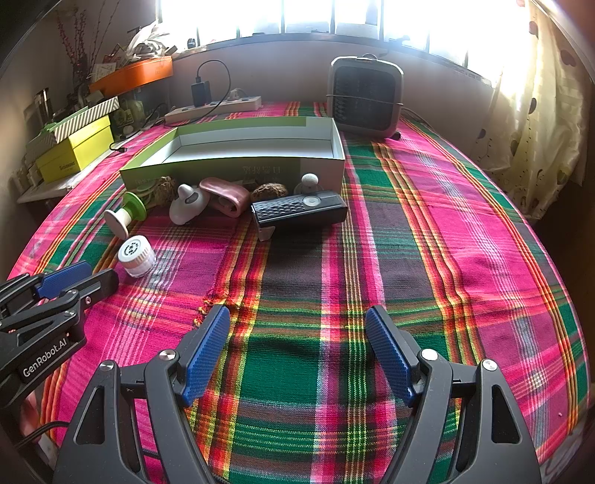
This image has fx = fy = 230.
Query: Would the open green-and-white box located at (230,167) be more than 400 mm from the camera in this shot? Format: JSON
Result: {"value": false}
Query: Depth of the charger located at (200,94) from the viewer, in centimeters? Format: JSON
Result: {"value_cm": 44.6}
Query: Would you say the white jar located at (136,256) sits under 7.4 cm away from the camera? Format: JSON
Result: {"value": false}
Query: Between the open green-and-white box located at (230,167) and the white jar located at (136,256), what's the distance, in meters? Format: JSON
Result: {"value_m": 0.109}
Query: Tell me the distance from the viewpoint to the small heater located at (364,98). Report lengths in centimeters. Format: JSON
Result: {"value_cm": 27.6}
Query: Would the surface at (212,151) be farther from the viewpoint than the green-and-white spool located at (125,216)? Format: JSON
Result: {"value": true}
